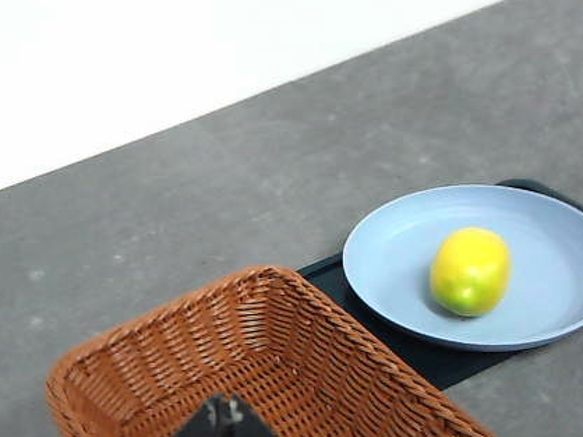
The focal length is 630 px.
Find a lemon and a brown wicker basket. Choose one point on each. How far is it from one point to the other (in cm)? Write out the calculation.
Lemon: pixel (472, 263), depth ≈ 43.4 cm
Brown wicker basket: pixel (258, 335), depth ≈ 46.1 cm
Offset across the image ≈ 15.3 cm
Depth offset = 46.1 - 43.4 = 2.7 cm
Distance = √(offset across the image² + depth offset²) = √(15.3² + 2.7²) = 15.5 cm
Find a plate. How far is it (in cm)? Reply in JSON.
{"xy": [565, 258], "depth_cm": 47.0}
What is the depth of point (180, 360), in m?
0.449
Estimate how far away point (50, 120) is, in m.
0.713
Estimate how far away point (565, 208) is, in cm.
48.9
